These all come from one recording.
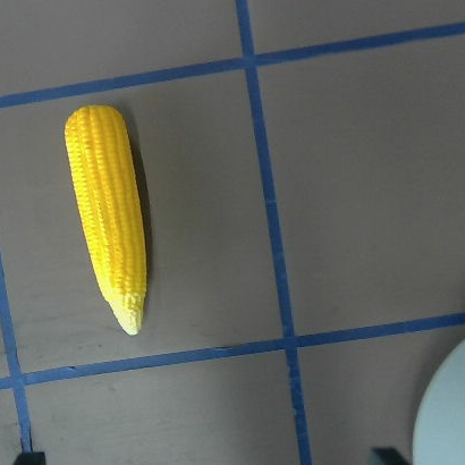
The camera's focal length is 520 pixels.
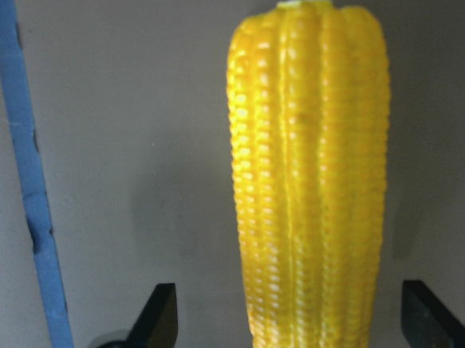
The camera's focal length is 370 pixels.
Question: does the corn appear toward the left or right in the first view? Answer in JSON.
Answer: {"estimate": "left"}

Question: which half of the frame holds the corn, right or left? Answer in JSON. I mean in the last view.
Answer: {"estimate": "right"}

